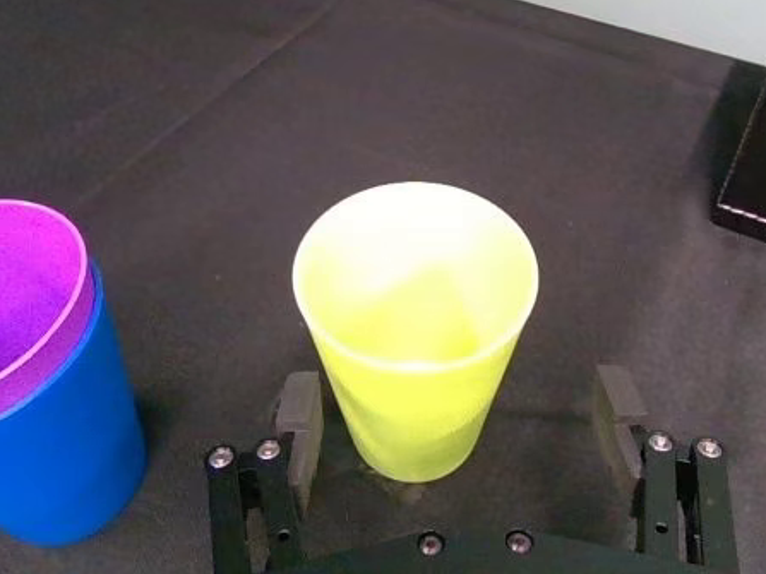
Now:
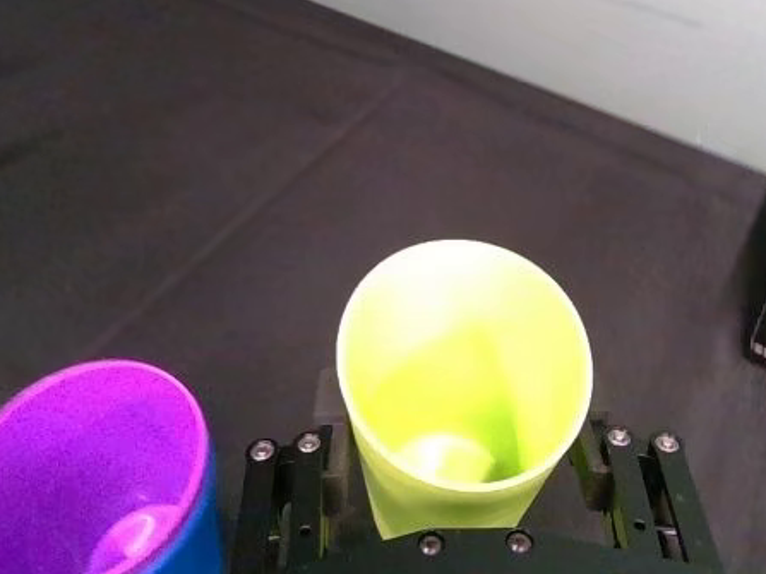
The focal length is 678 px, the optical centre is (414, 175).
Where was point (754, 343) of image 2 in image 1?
[722, 205]
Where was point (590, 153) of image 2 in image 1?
[544, 47]
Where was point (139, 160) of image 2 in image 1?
[65, 80]
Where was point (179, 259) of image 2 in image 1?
[106, 167]
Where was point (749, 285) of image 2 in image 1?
[715, 155]
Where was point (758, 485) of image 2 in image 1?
[733, 337]
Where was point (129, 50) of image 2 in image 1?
out of view
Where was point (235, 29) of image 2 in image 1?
out of view
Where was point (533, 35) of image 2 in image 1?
out of view
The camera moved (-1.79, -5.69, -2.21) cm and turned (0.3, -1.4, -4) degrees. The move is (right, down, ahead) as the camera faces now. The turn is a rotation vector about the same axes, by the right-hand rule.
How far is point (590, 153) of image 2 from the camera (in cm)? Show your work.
In image 1: (544, 47)
Lens distortion: small
Corrected for the turn = (544, 47) rotated by (-0.3, 1.4, 4) degrees = (570, 60)
Parallax in y = 60 − 153 = -93 px
Pixels from centre = 60 − 175 = -115 px
Depth = (focal length × move down − pixels from centre × move ahead) / parallax = (678 × (-5.69) − (-115) × (-2.21)) / (-93) = (-3857.82 − 254.15) / (-93) = -4111.97 / (-93) = 44.2 cm
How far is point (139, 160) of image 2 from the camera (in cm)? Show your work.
In image 1: (65, 80)
Lens distortion: small
Corrected for the turn = (65, 80) rotated by (-0.3, 1.4, 4) degrees = (93, 62)
Parallax in y = 62 − 160 = -98 px
Pixels from centre = 62 − 175 = -113 px
Depth = (focal length × move down − pixels from centre × move ahead) / parallax = (678 × (-5.69) − (-113) × (-2.21)) / (-98) = (-3857.82 − 249.73) / (-98) = -4107.55 / (-98) = 41.9 cm
